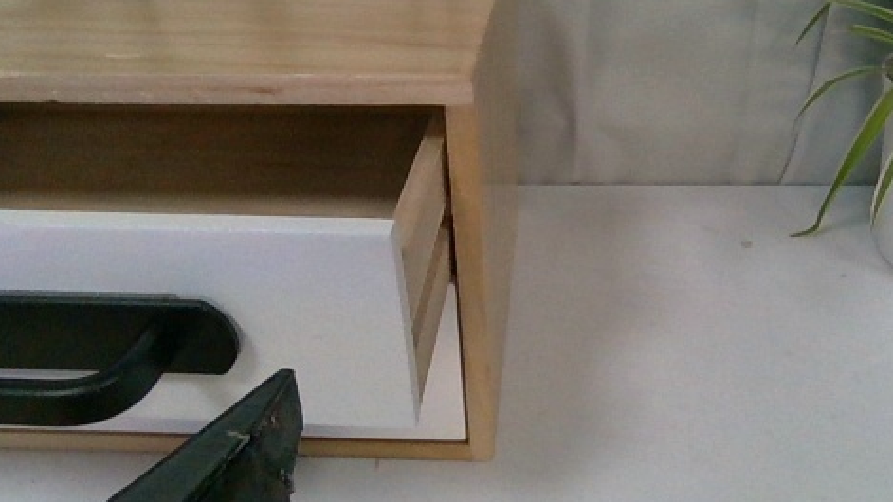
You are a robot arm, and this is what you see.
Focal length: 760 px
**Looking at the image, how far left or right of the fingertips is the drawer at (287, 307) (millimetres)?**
left 83

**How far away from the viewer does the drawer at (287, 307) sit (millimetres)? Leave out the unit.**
227

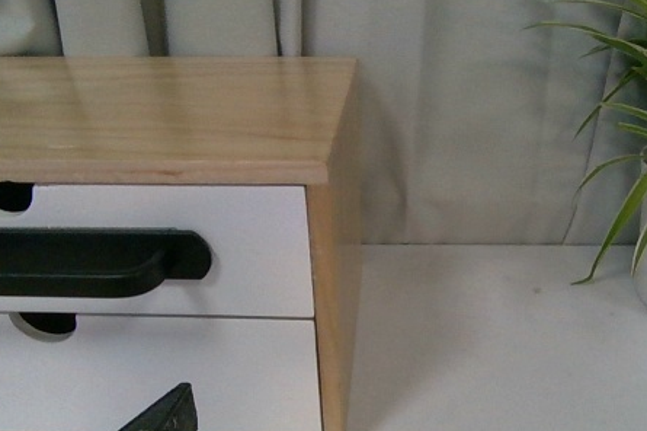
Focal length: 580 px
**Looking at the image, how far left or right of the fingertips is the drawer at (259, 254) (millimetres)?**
left 68

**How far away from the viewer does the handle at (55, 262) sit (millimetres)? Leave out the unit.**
286

